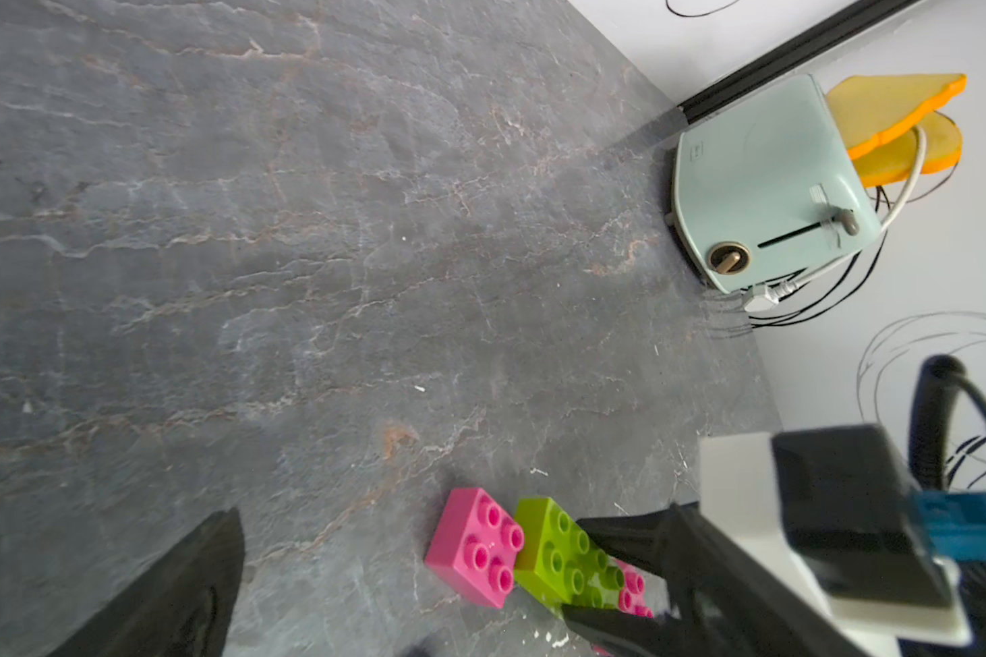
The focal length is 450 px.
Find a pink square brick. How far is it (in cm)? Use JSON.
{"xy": [478, 542], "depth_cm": 18.7}
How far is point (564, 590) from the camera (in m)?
0.198
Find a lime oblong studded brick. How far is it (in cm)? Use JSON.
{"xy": [564, 570], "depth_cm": 20.2}
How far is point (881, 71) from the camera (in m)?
0.615
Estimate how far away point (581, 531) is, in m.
0.213
